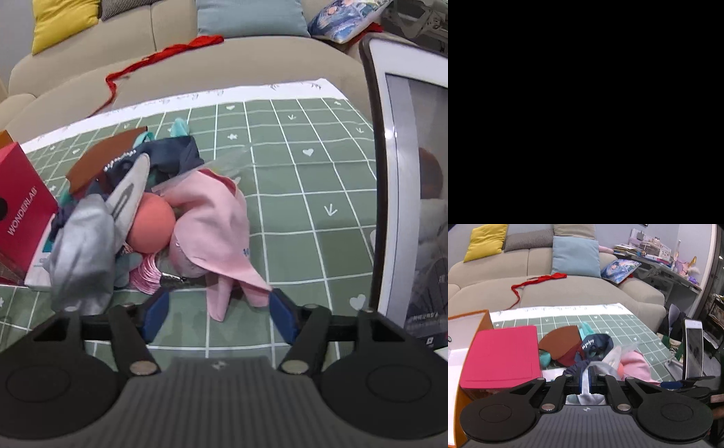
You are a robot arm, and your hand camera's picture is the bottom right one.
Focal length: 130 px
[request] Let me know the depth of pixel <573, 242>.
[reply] around 87.7 centimeters
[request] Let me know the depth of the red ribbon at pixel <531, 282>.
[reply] around 67.3 centimeters
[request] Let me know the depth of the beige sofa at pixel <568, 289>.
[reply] around 68.1 centimeters
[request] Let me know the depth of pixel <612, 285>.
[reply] around 92.7 centimeters
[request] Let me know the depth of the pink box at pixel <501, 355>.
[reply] around 14.4 centimeters
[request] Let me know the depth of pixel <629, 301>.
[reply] around 75.1 centimeters
